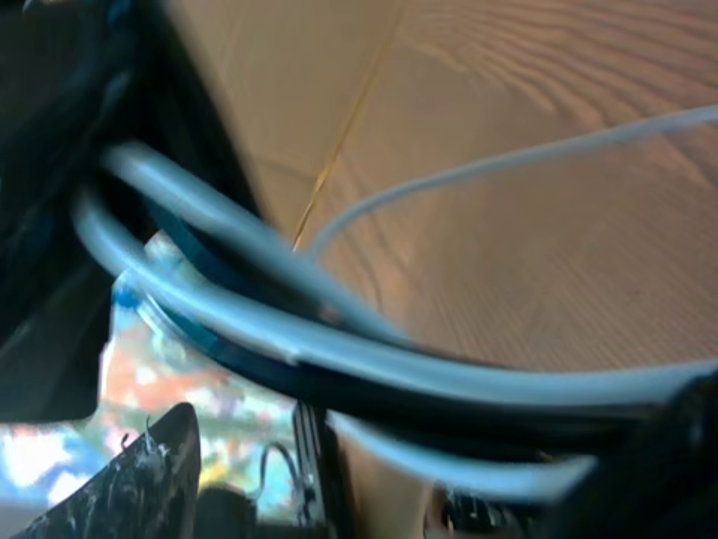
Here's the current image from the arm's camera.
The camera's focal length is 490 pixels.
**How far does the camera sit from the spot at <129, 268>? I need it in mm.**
It's about 56 millimetres away.

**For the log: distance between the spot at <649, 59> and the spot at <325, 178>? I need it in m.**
Around 0.580 metres.

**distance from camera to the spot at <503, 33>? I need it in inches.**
Roughly 17.9 inches.

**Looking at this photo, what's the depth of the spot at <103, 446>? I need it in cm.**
I'd estimate 105.5 centimetres.

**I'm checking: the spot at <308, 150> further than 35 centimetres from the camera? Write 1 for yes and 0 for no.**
1

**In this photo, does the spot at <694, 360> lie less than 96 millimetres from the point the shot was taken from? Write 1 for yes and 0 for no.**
0

